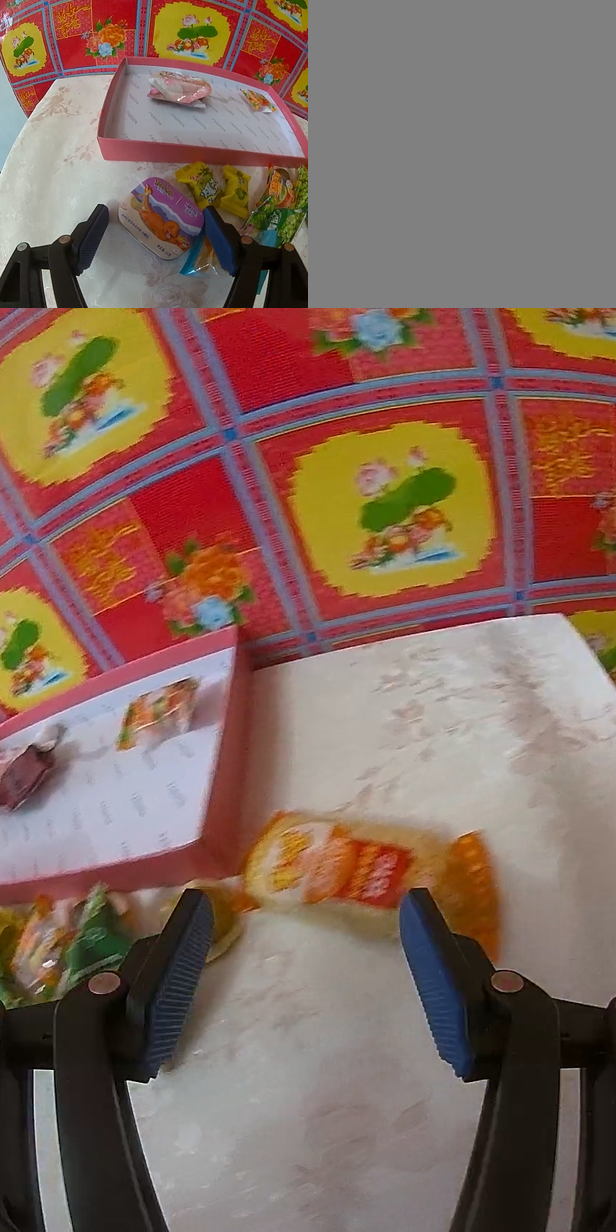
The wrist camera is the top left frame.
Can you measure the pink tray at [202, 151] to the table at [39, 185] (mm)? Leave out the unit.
152

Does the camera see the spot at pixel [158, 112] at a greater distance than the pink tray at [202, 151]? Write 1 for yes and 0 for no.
1

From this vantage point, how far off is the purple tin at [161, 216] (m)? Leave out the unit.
0.103

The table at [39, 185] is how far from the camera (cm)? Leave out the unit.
11.9

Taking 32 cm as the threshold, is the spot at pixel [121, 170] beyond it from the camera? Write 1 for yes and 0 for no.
0

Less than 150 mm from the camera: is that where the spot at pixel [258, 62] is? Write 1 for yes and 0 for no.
0

